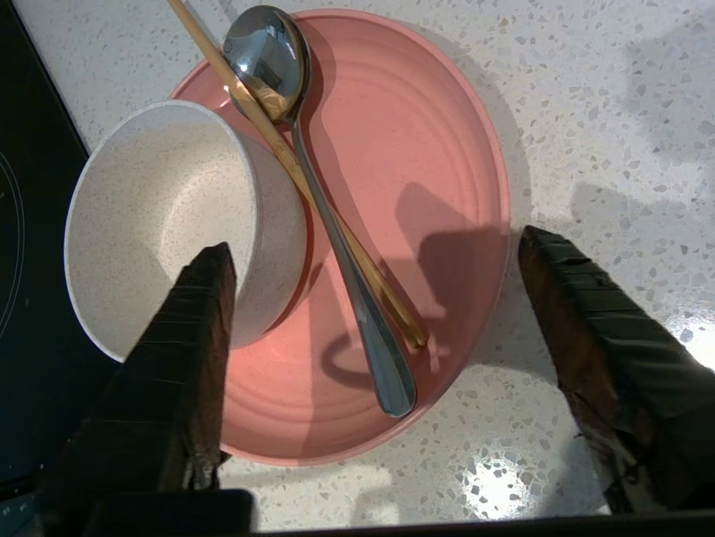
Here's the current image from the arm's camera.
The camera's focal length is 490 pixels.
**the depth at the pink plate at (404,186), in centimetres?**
The pink plate at (404,186) appears at a camera distance of 21.5 cm.

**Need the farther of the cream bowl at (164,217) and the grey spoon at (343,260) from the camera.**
Looking at the cream bowl at (164,217) and the grey spoon at (343,260), the one further back is the cream bowl.

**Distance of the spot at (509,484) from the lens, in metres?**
The range from the camera to the spot at (509,484) is 0.182 m.

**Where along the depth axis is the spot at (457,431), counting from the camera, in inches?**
The z-distance from the camera to the spot at (457,431) is 7.6 in.

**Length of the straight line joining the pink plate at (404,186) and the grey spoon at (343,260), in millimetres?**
As the crow flies, the pink plate at (404,186) to the grey spoon at (343,260) is 42 mm.

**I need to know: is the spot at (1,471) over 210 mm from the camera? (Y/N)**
Y

